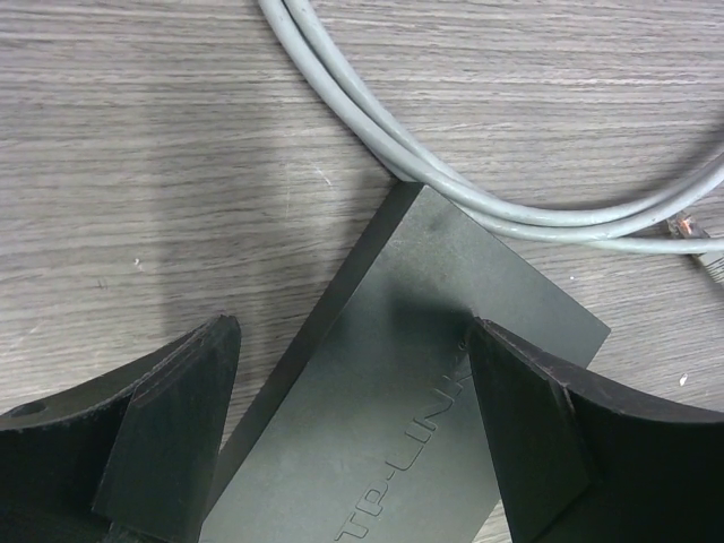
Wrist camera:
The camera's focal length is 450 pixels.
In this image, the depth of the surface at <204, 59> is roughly 13.4 cm.
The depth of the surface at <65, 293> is 13.6 cm.
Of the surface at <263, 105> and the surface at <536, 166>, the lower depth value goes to the surface at <263, 105>.
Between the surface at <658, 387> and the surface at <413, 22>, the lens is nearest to the surface at <413, 22>.
